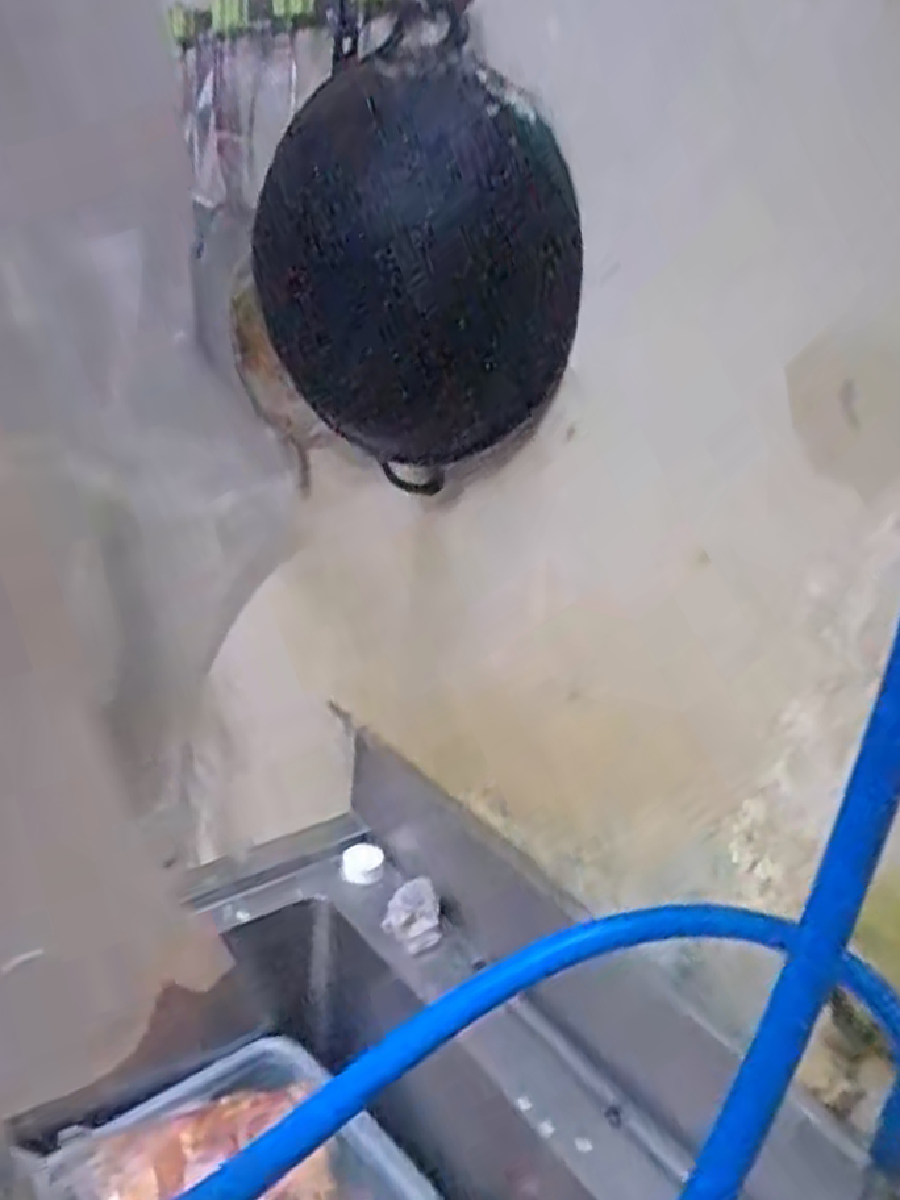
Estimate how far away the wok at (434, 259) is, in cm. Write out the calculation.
Edges: (423, 46), (423, 493)
Actual size ~ 35.5 cm
Apparent size = 493 - 46 = 447 px
Focal length ~ 960 px
Distance from the camera = focal length * actual size / apparent size = 960 * 35.5 / 447 = 76.2 cm
